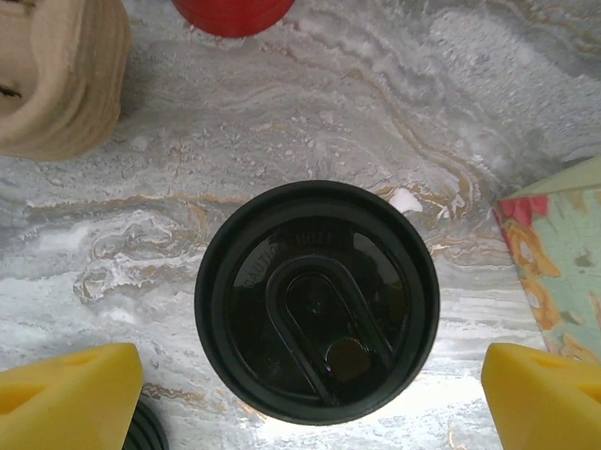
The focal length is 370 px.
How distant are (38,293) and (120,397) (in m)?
0.211

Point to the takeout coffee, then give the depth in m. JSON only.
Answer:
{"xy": [317, 301], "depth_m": 0.125}

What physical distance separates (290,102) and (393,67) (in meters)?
0.073

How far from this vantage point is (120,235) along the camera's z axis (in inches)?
9.63

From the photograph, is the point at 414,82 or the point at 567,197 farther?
the point at 414,82

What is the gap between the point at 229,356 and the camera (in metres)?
0.124

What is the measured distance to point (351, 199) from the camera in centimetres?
13.0

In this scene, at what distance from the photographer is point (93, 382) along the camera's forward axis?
75mm

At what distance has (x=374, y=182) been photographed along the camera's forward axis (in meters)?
0.243

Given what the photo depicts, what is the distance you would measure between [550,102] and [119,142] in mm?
289

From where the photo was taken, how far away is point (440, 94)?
243 mm

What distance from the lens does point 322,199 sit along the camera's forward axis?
0.128m

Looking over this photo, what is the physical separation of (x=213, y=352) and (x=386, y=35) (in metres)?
0.224

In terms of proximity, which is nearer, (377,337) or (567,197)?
(377,337)

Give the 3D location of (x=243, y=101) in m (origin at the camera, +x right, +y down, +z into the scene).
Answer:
(-0.041, -0.082, 0.244)

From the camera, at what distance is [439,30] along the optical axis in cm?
24.3

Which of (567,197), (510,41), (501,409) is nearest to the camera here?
(501,409)

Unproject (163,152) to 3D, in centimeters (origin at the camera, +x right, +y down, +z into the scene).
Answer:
(-9.4, -4.9, 24.5)
